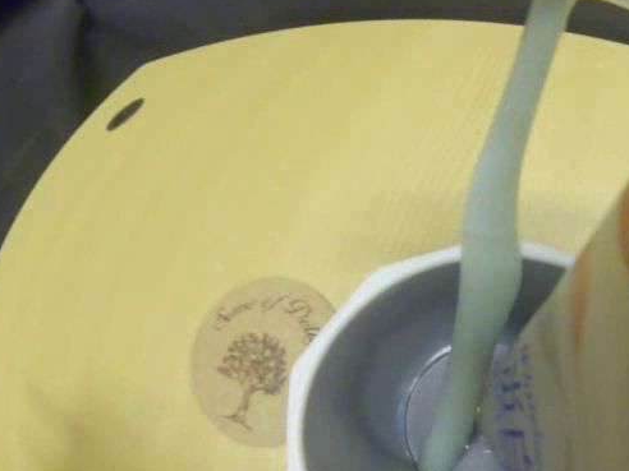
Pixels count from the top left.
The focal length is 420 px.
Input: Which of the spot at pixel (542, 208) and the spot at pixel (261, 255) is at the greater distance from the camera?
Output: the spot at pixel (261, 255)
Input: what depth is the spot at pixel (249, 416) at
Use metres.
Output: ~0.183 m
Input: The spot at pixel (267, 201) is how far from the camera (metres)?
Output: ~0.253 m
Input: From the camera, how far is the spot at pixel (266, 160) (metres)?
Output: ~0.276 m
Input: How far back is the spot at pixel (352, 81) relative to the spot at pixel (343, 218), as seen by the camera (metres)?
Output: ~0.076 m
Input: How far is the spot at pixel (343, 218) away from the spot at pixel (542, 208) (metres)?
Output: ~0.104 m
